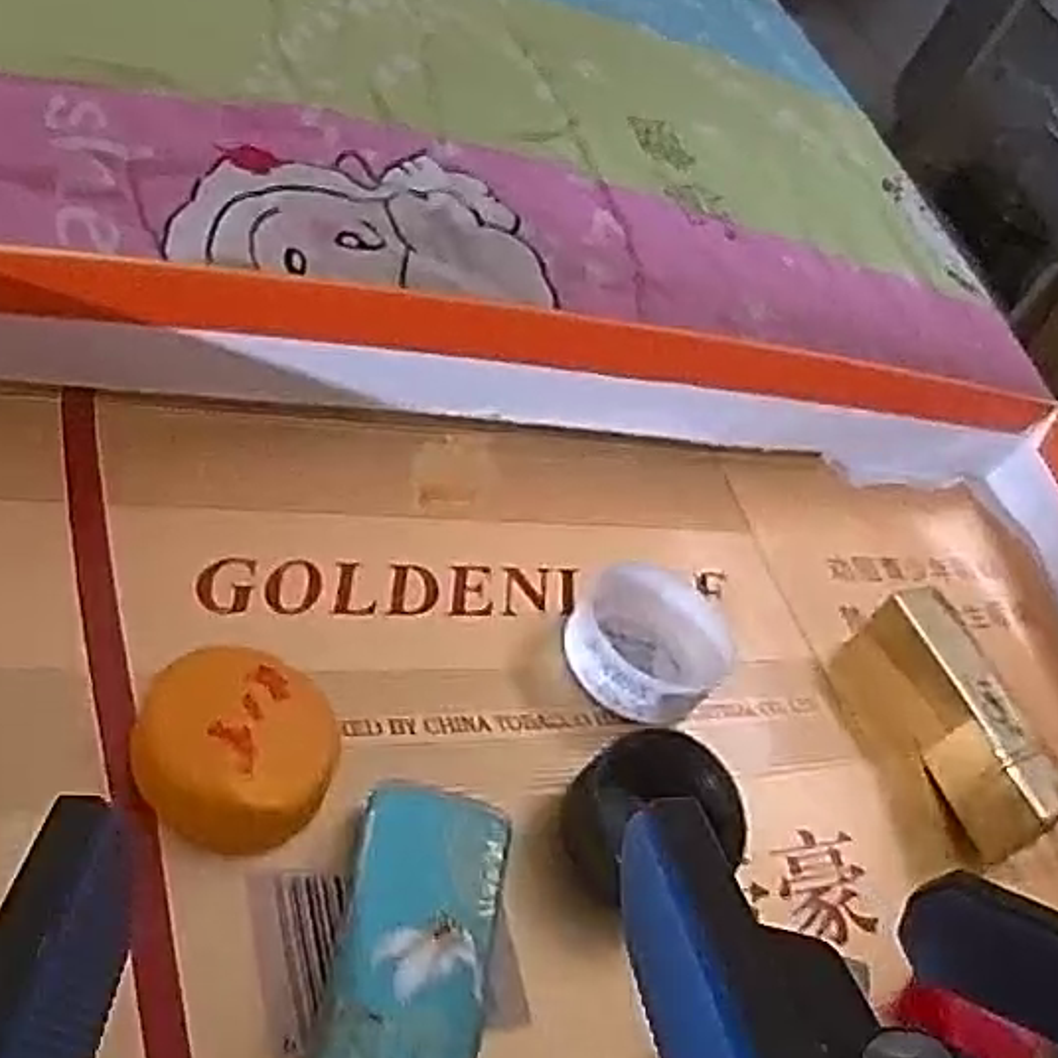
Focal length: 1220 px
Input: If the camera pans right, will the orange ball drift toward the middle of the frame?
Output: no
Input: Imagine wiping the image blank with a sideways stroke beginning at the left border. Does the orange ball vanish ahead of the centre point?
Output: yes
